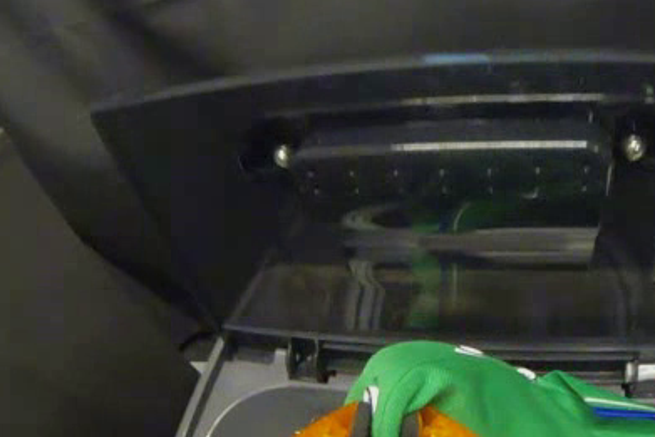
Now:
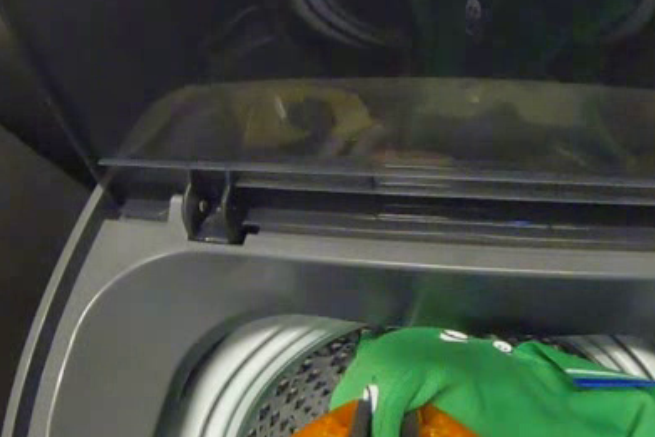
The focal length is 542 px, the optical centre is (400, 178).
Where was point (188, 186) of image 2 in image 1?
[288, 345]
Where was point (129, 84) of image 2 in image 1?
[248, 280]
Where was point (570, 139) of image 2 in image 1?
[536, 320]
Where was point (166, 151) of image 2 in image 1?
[267, 314]
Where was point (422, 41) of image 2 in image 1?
[439, 272]
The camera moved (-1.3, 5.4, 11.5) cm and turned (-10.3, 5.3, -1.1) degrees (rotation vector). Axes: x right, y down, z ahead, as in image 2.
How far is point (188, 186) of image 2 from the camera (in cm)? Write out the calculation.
In image 1: (288, 345)
Lens distortion: too large to triangulate
Depth ≈ 21.8 cm
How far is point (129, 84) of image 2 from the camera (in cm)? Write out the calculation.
In image 1: (248, 280)
Lens distortion: too large to triangulate
Depth ≈ 18.8 cm
